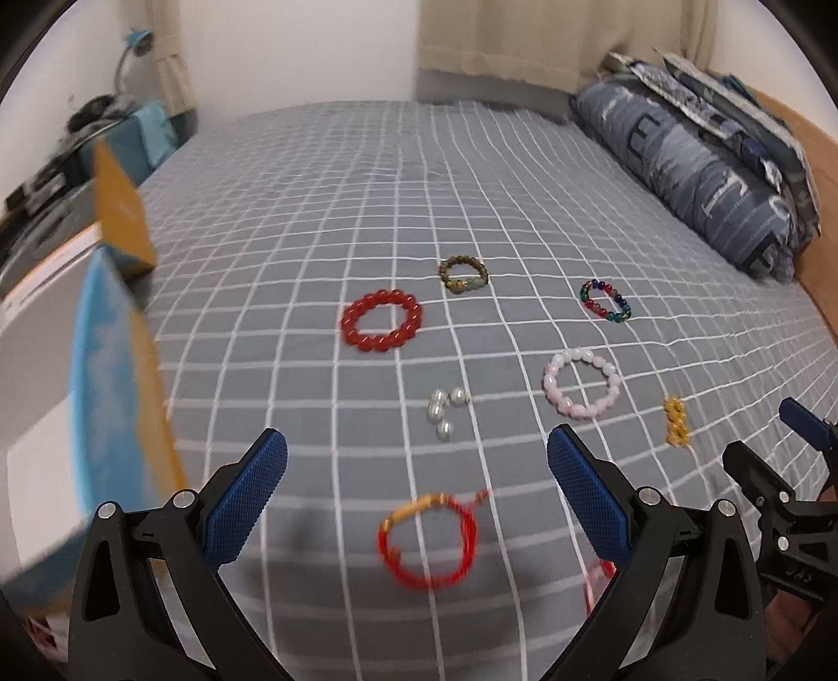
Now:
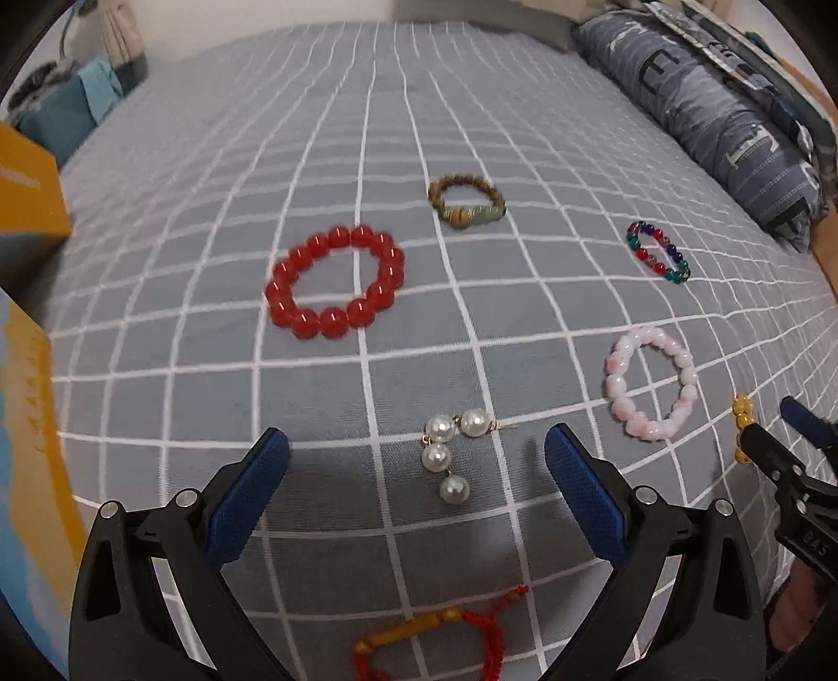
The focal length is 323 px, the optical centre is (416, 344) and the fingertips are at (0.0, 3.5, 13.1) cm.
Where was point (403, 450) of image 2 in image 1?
[418, 408]
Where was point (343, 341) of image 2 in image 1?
[386, 353]
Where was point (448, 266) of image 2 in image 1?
[448, 315]
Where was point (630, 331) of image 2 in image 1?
[565, 351]
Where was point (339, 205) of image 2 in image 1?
[382, 276]
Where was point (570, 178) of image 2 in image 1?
[542, 252]
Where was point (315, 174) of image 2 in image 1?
[363, 251]
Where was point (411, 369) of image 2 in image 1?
[424, 368]
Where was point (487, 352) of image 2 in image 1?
[468, 362]
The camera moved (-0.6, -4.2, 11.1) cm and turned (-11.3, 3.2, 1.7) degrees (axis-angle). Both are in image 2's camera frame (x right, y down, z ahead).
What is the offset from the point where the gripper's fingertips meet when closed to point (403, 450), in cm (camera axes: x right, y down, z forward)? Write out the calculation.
Match in image 1: (418, 408)
Lens distortion: small
With the camera's turn undone = (418, 408) rotated by (11.3, -3.2, -1.7) degrees = (401, 344)
Parallax in y = 344 - 450 = -106 px
Pixels from centre = 344 - 344 = 0 px
Depth = (focal length * move down - pixels from centre * move ahead) / parallax = (323 * (-4.2) - 0 * 11.1) / (-106) = (-1356.6 - 0) / (-106) = -1356.6 / (-106) = 12.8 cm
Right of the camera: about -0.5 cm
Down from the camera: about 4.4 cm
From the fingertips = (right, down, depth) - fingertips = (-0.5, 4.4, 12.8) - (0.0, 3.5, 13.1) = (-0.5, 0.9, -0.3) cm
Is that point where the fingertips would close? yes
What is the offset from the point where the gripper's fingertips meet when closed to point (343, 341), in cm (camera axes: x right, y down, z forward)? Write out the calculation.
Match in image 1: (386, 353)
Lens distortion: small
With the camera's turn undone = (386, 353) rotated by (11.3, -3.2, -1.7) degrees = (366, 290)
Parallax in y = 290 - 341 = -51 px
Pixels from centre = 290 - 344 = -54 px
Depth = (focal length * move down - pixels from centre * move ahead) / parallax = (323 * (-4.2) - (-54) * 11.1) / (-51) = (-1356.6 - (-599.4)) / (-51) = -757.2 / (-51) = 14.8 cm
Right of the camera = (x - centre x) * depth / focal length = (343 - 416) * 14.8 / 323 = -3.3 cm
Down from the camera = (y - centre y) * depth / focal length = (341 - 344) * 14.8 / 323 = -0.1 cm
From the fingertips = (right, down, depth) - fingertips = (-3.3, -0.1, 14.8) - (0.0, 3.5, 13.1) = (-3.3, -3.6, 1.7) cm
Is that point where the fingertips would close? no
